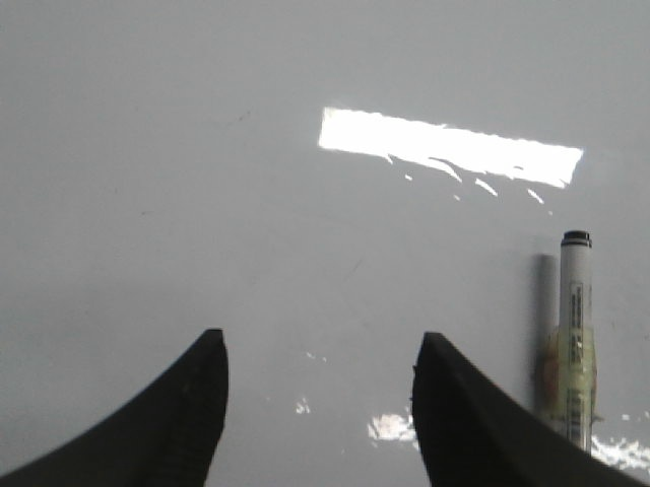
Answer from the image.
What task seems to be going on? Possibly reaching for a marker
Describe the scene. Two dark gripper fingers reach in from the bottom edge, open and empty, in front of a plain, glossy grey surface. On the right is a whitish marker with a dark top, with a rounded yellowish and reddish object behind it. A bright band of reflected light shows near the top, with smaller bright patches lower down.
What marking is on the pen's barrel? Small dark printed text
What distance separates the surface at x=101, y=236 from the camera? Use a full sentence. The surface at x=101, y=236 has a depth from the camera of 0.244 meters.
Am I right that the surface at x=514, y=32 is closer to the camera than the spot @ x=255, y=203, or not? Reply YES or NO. NO.
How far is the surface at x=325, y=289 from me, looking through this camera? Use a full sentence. The surface at x=325, y=289 sits 0.255 meters from the camera.
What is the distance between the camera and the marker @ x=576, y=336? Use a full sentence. The camera is separated from the marker @ x=576, y=336 by 0.254 meters.
